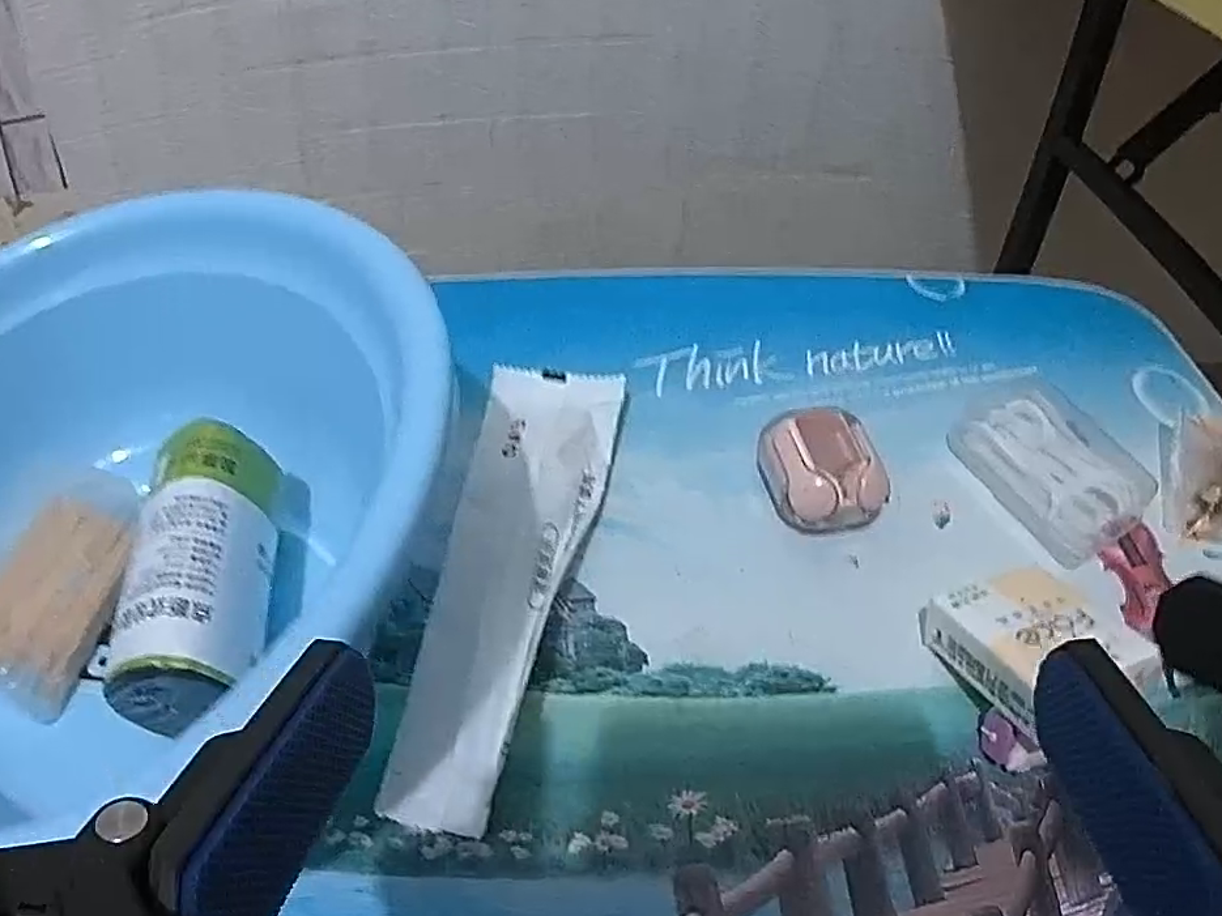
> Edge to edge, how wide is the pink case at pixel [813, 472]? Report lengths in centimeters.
4.2 cm
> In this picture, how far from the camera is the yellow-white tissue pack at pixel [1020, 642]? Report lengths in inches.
8.5 in
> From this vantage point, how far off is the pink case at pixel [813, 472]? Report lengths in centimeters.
27.5 cm
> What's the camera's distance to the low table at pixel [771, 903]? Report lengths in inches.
7.4 in
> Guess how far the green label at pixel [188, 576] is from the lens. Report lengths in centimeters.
19.0 cm
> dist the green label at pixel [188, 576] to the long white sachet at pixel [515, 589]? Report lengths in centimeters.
10.1 cm
